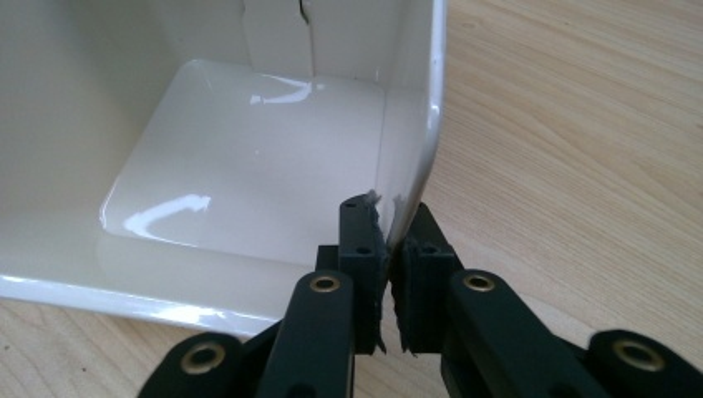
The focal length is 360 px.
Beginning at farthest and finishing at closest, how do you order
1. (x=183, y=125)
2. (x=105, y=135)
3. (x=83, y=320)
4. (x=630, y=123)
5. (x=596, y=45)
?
(x=596, y=45), (x=630, y=123), (x=183, y=125), (x=105, y=135), (x=83, y=320)

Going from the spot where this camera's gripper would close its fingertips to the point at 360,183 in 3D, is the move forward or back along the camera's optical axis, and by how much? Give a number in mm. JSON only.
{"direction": "forward", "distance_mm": 73}

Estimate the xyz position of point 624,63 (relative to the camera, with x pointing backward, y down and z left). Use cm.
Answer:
(-25.2, -9.5, -19.2)

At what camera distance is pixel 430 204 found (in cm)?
18.3

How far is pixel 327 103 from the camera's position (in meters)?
0.21

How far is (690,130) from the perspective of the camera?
22.0 cm

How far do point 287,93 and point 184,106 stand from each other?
0.06 m

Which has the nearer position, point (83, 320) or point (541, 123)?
point (83, 320)

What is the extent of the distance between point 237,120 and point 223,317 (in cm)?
13.6

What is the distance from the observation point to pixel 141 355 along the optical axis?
0.14m

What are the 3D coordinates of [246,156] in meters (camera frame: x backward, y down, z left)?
(-0.191, -0.022, 0.055)

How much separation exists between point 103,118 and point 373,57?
0.477ft

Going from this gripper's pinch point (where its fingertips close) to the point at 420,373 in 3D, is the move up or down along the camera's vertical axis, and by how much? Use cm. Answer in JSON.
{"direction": "down", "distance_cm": 6.3}

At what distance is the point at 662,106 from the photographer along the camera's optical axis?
23.0cm

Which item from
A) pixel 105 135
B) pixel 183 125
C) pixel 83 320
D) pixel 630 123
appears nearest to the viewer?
pixel 83 320

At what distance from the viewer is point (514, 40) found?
0.854 ft

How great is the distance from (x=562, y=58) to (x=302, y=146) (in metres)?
0.20

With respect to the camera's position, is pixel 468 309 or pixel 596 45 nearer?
pixel 468 309

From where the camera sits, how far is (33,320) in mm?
147

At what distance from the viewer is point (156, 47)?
0.672ft

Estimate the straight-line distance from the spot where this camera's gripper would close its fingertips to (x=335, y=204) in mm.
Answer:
69

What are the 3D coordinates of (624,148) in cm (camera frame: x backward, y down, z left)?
(-21.0, -2.9, -16.0)

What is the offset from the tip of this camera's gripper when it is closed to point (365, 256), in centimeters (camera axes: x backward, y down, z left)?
(3.9, 0.5, 0.6)

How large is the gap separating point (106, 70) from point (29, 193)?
0.07m

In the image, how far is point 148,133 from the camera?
0.20 m

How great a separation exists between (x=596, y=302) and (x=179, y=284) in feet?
0.60

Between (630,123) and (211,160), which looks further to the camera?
(630,123)
